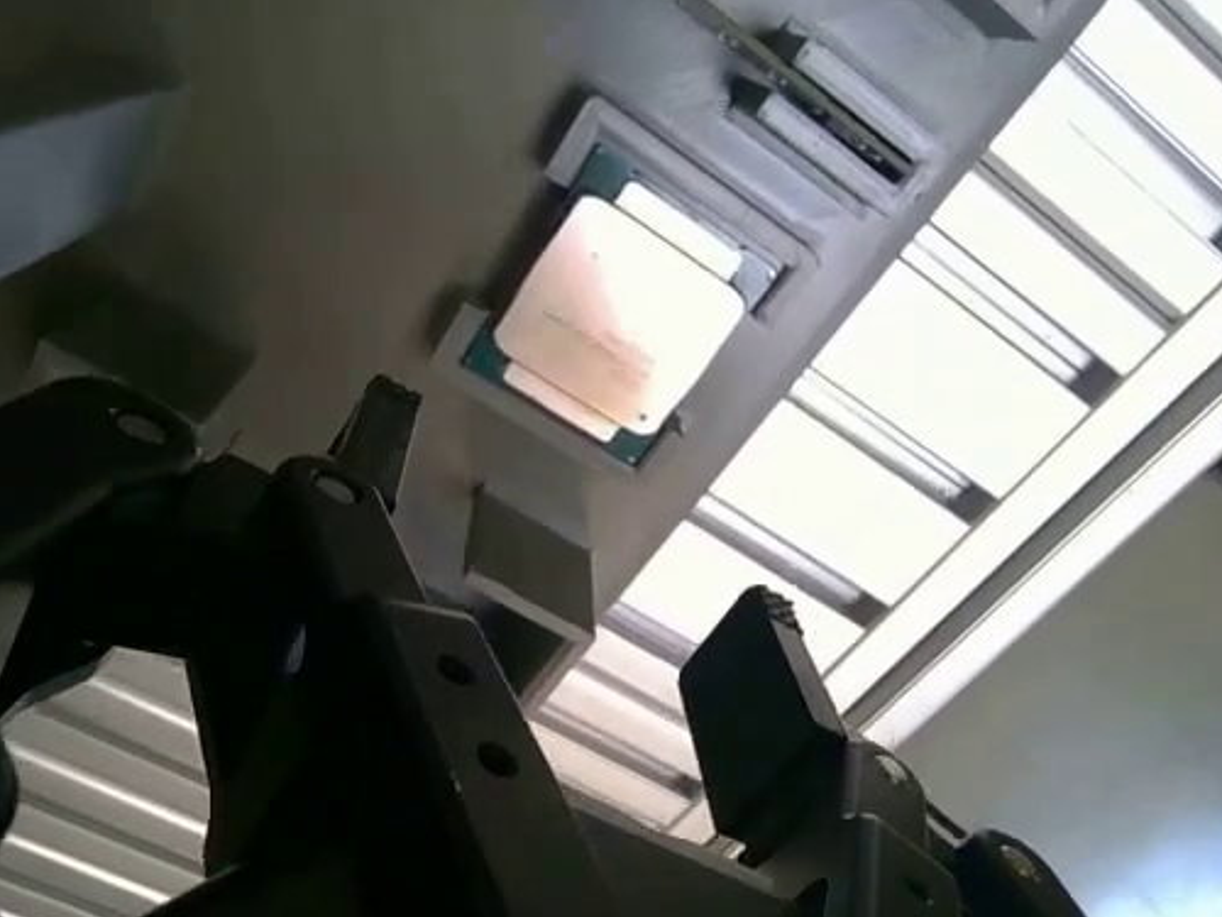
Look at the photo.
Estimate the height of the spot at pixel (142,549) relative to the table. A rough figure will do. 5 in.
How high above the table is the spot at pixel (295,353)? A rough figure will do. 0 in.
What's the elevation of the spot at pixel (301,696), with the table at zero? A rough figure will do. 6 in.
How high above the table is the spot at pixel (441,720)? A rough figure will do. 6 in.
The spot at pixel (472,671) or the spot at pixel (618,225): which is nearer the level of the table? The spot at pixel (618,225).
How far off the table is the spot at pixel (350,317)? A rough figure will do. 0 in.
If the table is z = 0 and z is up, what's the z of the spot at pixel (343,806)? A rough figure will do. 6 in.
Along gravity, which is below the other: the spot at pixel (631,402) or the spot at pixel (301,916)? The spot at pixel (631,402).
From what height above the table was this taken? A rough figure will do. 8 in.
